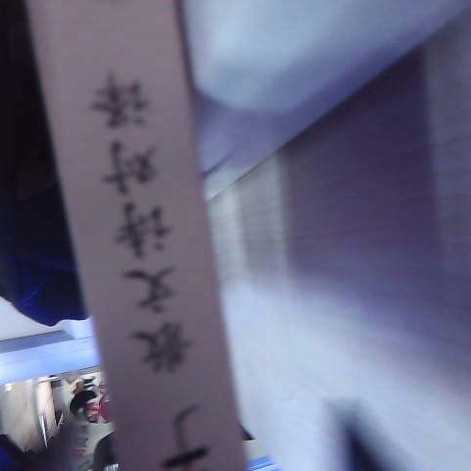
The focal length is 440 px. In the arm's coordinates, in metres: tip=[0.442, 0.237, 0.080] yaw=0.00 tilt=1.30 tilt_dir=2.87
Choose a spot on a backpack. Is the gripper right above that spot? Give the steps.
Backpack: at (5, 196)
Spot straight below the gripper: (437, 371)
Gap right in the picture ≈ -0.244 m
Gap up in the picture ≈ 0.001 m
Picture right, in the arm's axes = (cos(yaw), sin(yaw)) = (cos(0.00), sin(0.00)) = (1.000, 0.000)
Picture up, in the arm's axes = (-sin(yaw), cos(yaw)) = (0.000, 1.000)
Move = gap right · picture right + gap up · picture up = -0.244 · (1.000, 0.000) + 0.001 · (0.000, 1.000) = (-0.244, 0.001) m
New position = tip + move = (0.442, 0.237) + (-0.244, 0.001) = (0.198, 0.238) m
Distance to move = √((-0.244)² + 0.001²) = 0.244 m
Lined up (within 0.02 m)? 0.244 ≥ 0.02, so no
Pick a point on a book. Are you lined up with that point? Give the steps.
Book: at (133, 196)
Spot straight below the gripper: (437, 371)
Gap right in the picture ≈ 0.027 m (as if seen from straight overhead; perspective puts the point's pixel left of the landing spot)
Gap up in the picture ≈ 0.052 m
Picture right, in the arm's axes = (cos(yaw), sin(yaw)) = (cos(0.00), sin(0.00)) = (1.000, 0.000)
Picture up, in the arm's axes = (-sin(yaw), cos(yaw)) = (0.000, 1.000)
Move = gap right · picture right + gap up · picture up = 0.027 · (1.000, 0.000) + 0.052 · (0.000, 1.000) = (0.027, 0.052) m
New position = tip + move = (0.442, 0.237) + (0.027, 0.052) = (0.469, 0.289) m
Distance to move = √(0.027² + 0.052²) = 0.059 m
Lined up (within 0.02 m)? 0.059 ≥ 0.02, so no
